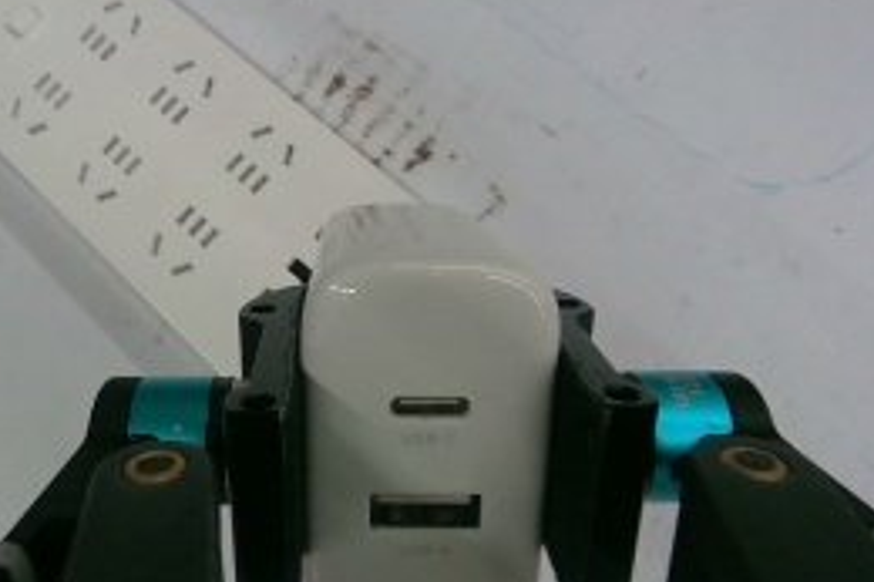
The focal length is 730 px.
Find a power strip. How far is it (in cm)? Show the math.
Location: (186, 166)
Edges: (69, 221), (236, 54)
Span in the image = √((236 - 69)² + (221 - 54)²) = 236 px
Physical span ≈ 8.5 cm
Distance from the camera = focal length × physical span / span in the image = 730 × 8.5 / 236 = 26.3 cm
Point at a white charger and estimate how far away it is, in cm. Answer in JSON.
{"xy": [428, 311], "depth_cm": 8.3}
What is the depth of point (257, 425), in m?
0.077
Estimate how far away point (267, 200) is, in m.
0.250
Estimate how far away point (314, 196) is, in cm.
24.7
